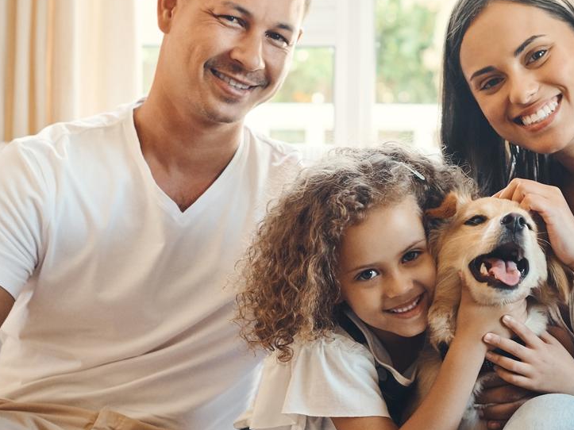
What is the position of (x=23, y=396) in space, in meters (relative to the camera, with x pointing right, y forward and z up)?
(-0.45, 1.64, -0.31)

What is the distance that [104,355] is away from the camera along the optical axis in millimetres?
1630

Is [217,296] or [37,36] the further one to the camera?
[37,36]

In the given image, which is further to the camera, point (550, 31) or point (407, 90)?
point (407, 90)

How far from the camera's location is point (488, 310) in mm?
1340

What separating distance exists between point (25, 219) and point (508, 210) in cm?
77

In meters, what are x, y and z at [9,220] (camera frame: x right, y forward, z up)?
(-0.44, 1.55, -0.01)

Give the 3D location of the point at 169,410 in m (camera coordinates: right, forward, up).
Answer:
(-0.20, 1.60, -0.33)

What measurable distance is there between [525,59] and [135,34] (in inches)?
49.6

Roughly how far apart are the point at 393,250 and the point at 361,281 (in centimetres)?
7

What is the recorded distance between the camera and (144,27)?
272 centimetres

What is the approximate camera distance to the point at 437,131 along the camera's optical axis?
70.9 inches

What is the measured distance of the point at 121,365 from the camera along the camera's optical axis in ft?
5.32

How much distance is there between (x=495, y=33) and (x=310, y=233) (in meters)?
0.46

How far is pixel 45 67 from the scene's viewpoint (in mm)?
2450

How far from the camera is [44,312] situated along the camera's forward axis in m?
1.66

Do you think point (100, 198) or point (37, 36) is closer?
point (100, 198)

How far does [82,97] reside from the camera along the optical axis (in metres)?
2.54

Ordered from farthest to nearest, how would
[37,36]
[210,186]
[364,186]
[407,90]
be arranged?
[407,90], [37,36], [210,186], [364,186]

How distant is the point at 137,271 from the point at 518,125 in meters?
0.68

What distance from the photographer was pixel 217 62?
1.65 meters

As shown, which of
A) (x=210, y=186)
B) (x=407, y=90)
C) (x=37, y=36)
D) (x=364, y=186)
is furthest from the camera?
(x=407, y=90)

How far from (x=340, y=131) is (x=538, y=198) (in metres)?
1.40
